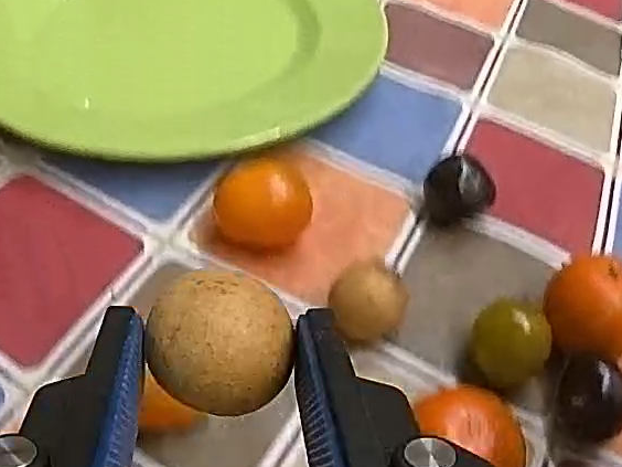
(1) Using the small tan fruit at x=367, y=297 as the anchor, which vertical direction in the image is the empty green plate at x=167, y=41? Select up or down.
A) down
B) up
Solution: B) up
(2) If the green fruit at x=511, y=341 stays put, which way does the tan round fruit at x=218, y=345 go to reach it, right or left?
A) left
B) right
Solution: B) right
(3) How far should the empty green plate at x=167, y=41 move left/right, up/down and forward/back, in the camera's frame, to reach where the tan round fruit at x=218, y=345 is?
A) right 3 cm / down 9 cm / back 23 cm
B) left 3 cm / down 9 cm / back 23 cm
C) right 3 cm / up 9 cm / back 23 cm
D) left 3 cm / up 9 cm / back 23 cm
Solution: A) right 3 cm / down 9 cm / back 23 cm
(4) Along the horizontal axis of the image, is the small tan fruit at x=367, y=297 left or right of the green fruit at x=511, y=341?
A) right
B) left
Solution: B) left
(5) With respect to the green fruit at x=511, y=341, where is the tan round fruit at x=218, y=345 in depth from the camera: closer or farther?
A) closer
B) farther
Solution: A) closer
